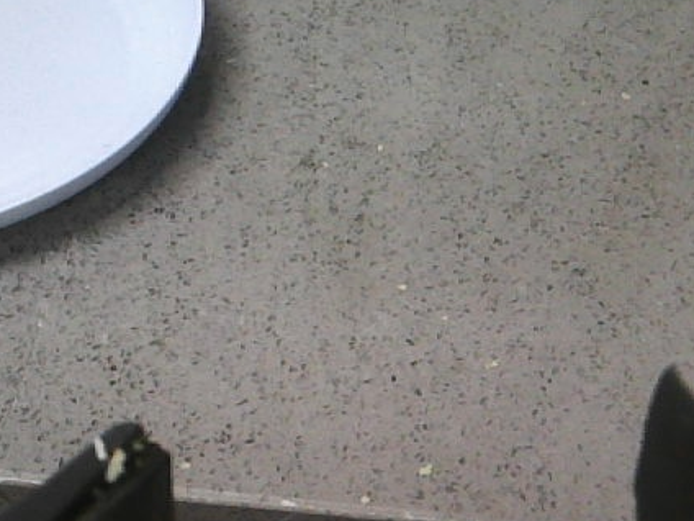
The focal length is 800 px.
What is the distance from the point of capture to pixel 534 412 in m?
0.283

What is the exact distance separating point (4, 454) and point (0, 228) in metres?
0.092

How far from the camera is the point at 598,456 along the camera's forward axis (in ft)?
0.904

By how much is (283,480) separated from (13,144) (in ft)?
0.595

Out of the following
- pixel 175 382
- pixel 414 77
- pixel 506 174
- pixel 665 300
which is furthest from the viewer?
pixel 414 77

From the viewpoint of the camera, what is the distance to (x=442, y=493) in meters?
0.266

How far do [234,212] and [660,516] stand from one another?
0.797 ft

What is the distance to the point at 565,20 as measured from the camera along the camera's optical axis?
0.400m

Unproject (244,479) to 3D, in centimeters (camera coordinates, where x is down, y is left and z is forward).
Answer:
(7.1, 3.3, 26.6)

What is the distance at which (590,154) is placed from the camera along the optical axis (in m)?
0.352

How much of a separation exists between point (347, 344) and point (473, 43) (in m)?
0.175

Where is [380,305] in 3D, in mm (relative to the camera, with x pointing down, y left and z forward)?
(17, -13, 305)

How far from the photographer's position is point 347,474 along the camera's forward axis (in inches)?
10.57

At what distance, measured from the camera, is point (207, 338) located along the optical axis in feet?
0.966

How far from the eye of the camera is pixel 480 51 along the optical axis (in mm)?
385

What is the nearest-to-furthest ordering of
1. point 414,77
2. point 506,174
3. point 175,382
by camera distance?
point 175,382, point 506,174, point 414,77

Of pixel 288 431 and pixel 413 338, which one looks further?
pixel 413 338

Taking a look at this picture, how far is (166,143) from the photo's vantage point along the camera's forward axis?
0.345m

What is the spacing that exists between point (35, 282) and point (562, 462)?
200mm

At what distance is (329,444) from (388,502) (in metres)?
0.027

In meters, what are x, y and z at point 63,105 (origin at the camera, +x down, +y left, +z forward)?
(-0.066, 0.121, 0.352)

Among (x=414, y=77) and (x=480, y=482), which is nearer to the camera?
(x=480, y=482)

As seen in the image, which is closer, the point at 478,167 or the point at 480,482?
the point at 480,482
